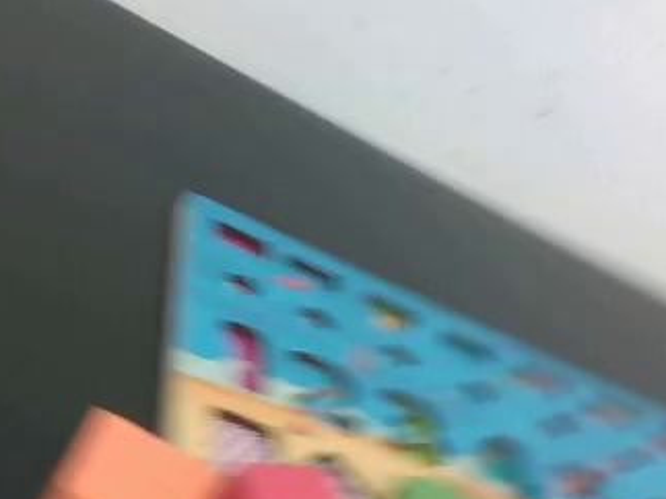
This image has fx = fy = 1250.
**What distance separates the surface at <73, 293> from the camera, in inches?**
16.0 in

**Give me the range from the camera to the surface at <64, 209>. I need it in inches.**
17.6 in

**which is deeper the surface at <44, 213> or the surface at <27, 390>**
The surface at <44, 213>

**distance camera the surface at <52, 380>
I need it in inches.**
14.4 in

